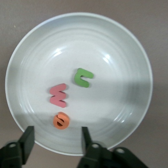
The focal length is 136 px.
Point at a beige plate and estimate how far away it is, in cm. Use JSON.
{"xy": [118, 52], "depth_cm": 18.4}
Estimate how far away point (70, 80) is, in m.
0.200
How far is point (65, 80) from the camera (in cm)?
20.0
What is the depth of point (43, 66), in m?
0.195
